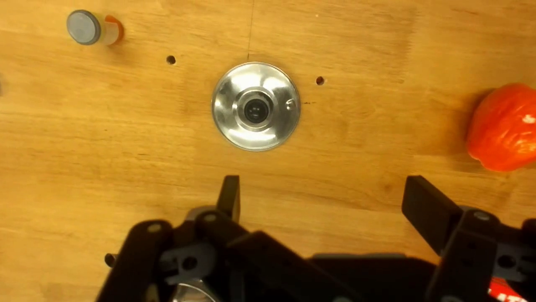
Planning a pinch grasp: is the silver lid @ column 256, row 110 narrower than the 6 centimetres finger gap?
No
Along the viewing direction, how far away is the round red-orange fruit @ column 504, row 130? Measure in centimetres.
Approximately 28.2 centimetres
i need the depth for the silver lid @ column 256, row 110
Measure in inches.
Approximately 12.1 inches
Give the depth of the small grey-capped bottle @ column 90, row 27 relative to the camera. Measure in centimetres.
Approximately 27.3 centimetres
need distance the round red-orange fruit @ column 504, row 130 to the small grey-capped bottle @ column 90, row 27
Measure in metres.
Approximately 0.386 metres
